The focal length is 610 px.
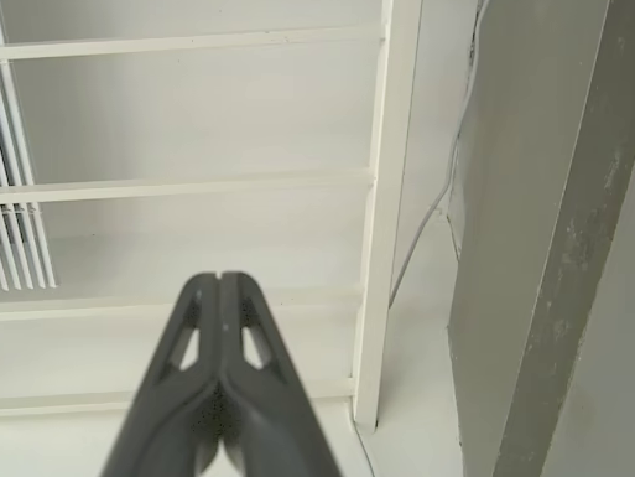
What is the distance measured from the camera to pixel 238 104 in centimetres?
102.6

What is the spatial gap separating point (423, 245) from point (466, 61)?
13.32 inches

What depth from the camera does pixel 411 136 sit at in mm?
1080

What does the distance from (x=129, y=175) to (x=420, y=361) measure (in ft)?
2.028

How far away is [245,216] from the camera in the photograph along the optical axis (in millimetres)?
1116

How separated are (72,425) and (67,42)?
64.7cm

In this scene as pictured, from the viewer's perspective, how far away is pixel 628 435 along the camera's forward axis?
0.796m

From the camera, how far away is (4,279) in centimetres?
88.9

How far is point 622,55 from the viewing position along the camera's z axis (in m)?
0.695

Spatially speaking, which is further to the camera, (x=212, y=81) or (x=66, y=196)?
(x=212, y=81)

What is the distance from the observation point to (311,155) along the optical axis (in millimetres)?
1090

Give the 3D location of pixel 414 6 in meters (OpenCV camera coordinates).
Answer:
(0.115, -0.282, 0.766)

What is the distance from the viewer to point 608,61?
2.286 ft

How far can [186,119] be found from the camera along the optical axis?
1022 mm

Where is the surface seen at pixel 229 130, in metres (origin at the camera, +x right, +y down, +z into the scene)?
(-0.150, -0.189, 1.044)

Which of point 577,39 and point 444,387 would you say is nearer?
point 577,39

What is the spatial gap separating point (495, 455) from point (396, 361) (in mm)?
224

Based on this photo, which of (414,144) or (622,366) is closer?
(622,366)

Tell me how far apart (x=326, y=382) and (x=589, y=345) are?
1.314 ft

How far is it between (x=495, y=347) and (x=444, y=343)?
19.5 cm

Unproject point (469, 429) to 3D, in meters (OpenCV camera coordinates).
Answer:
(0.250, 0.317, 1.069)
